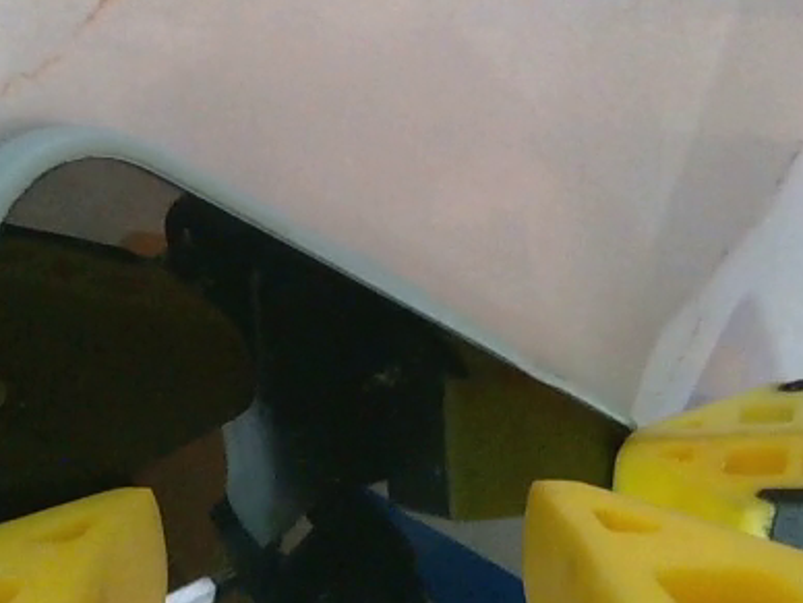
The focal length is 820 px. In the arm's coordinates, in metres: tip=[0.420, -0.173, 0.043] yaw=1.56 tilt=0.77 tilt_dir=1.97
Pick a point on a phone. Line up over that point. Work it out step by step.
Phone: pixel (137, 347)
Where the gripper would land: (253, 474)
Gap right in the image ≈ -0.015 m
Gap up in the image ≈ 0.021 m
Image right, in the arm's axes = (cos(yaw), sin(yaw)) = (cos(1.56), sin(1.56)) = (0.011, 1.000)
Image up, in the arm's axes = (-sin(yaw), cos(yaw)) = (-1.000, 0.011)
Move = gap right × image right + gap up × image up = -0.015 × (0.011, 1.000) + 0.021 × (-1.000, 0.011) = (-0.021, -0.015) m
New position = tip + move = (0.420, -0.173) + (-0.021, -0.015) = (0.399, -0.188) m
Length of the move = √((-0.021)² + (-0.015)²) = 0.026 m
Lined up already (within 0.02 m)? 0.026 ≥ 0.02, so no
